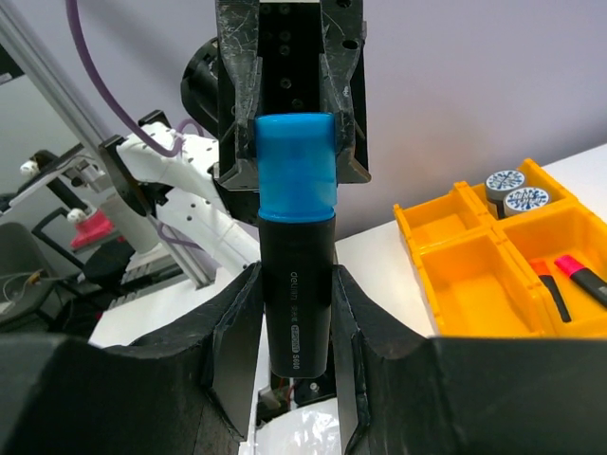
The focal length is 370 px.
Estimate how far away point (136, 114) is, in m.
0.677
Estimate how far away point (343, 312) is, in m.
0.095
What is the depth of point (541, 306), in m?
0.424
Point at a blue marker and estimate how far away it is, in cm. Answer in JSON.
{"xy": [296, 142], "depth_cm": 11.8}
